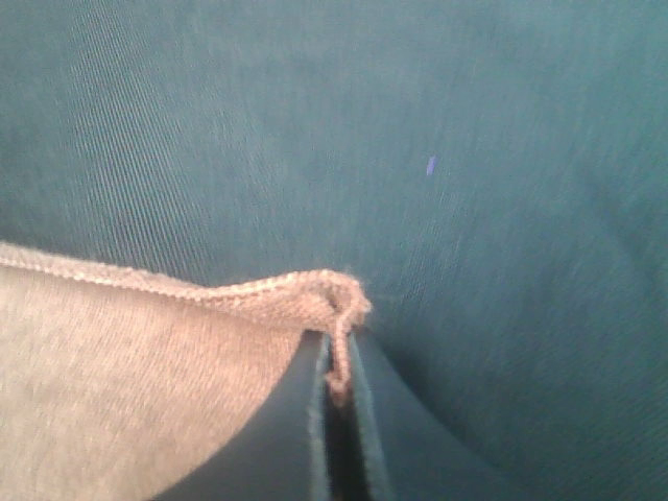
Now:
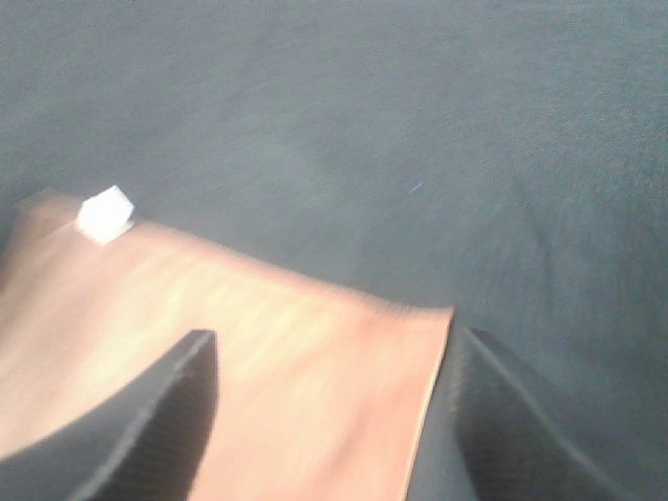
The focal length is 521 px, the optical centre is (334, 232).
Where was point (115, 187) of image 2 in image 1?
out of view
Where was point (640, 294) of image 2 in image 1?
out of view
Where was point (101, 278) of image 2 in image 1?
out of view
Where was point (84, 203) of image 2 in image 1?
out of view
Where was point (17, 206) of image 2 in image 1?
out of view
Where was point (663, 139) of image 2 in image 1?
out of view
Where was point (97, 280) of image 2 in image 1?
out of view
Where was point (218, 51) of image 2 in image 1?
out of view
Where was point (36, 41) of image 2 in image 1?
out of view
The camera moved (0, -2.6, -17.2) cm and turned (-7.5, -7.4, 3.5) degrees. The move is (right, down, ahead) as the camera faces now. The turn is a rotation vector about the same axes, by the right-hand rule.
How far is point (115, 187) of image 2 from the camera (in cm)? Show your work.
Same point in image 1: out of view, so can't triangulate
Estimated depth ≈ 42.3 cm
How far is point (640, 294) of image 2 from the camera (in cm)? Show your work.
Same point in image 1: out of view, so can't triangulate
Estimated depth ≈ 31.9 cm
